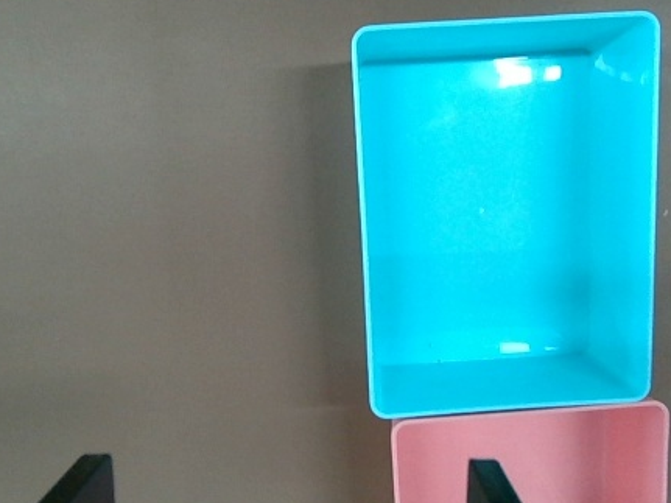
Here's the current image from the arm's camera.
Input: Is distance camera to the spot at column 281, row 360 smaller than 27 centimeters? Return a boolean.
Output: False
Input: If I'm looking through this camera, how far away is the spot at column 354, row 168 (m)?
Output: 0.576 meters
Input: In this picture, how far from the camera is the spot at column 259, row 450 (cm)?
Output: 61.4 centimeters
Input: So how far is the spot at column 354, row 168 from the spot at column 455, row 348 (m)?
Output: 0.203 meters
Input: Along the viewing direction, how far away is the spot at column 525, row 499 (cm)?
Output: 62.4 centimeters
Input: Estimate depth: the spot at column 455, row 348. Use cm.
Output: 60.0 centimeters
